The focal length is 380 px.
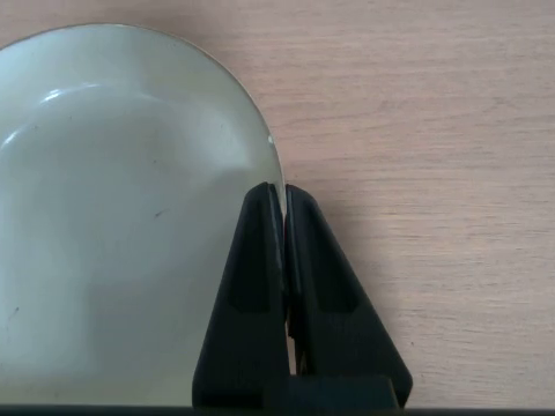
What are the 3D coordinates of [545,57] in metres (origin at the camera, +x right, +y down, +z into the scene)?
(0.102, -0.058, 0.150)

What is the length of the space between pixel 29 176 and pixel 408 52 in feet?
0.534

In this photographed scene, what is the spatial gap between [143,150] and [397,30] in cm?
11.4

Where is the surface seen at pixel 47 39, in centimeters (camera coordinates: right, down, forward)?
(-9.1, -6.6, 14.1)

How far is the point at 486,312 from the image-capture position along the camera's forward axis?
0.397ft

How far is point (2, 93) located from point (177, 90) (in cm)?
7.4

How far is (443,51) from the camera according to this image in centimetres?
15.2

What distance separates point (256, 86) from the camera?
0.148 m

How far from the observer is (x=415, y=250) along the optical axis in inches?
5.01

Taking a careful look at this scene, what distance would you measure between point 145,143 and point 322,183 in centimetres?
7.3

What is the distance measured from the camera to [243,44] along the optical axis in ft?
0.507

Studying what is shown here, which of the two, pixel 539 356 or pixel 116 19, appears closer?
pixel 539 356

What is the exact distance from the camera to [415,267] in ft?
0.412

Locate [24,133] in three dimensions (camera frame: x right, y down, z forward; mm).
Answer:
(-107, -32, 152)

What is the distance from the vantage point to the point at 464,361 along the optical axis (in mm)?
117

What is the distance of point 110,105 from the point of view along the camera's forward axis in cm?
15.1

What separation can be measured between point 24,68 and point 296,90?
0.111 m

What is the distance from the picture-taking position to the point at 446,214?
131mm
